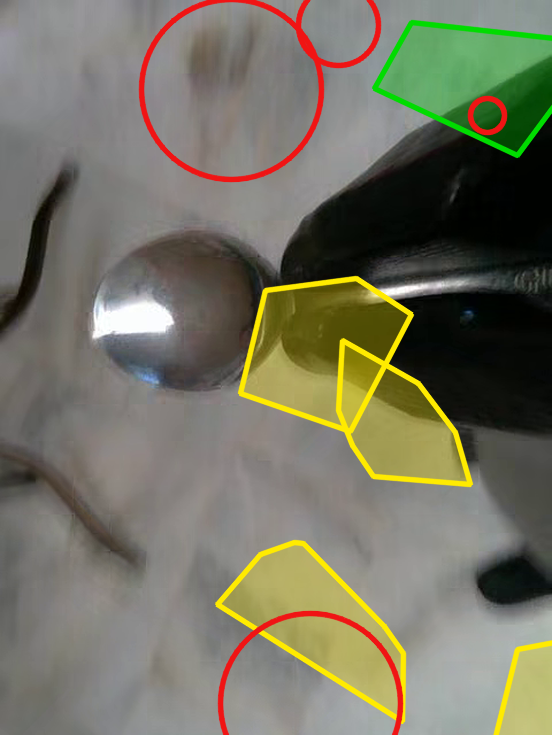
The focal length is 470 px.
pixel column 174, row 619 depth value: 0.801m
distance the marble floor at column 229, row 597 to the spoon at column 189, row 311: 0.800m
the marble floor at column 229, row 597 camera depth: 0.780m
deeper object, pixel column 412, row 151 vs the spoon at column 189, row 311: the spoon at column 189, row 311
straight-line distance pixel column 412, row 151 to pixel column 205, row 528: 0.789m
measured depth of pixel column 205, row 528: 0.780m
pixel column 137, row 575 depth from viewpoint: 0.806m
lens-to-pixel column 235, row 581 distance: 0.775m
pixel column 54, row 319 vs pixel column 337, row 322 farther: pixel column 54, row 319
